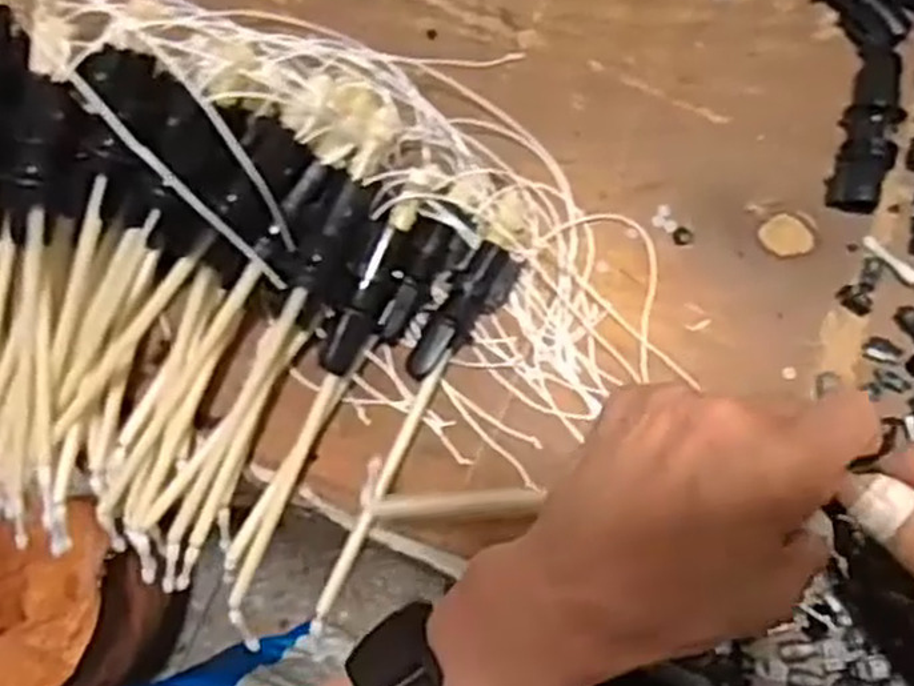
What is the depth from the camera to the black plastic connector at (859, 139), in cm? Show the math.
Edge pixels: (890, 47), (849, 213)
True size parallel to the image plane ≈ 7.4 cm
Size in pixels = √((890 − 849)² + (213 − 47)²) = 171 px
Focal length ≈ 980 px
Distance = focal length × true size ÷ size in pixels = 980 × 7.4 ÷ 171 = 42.4 cm
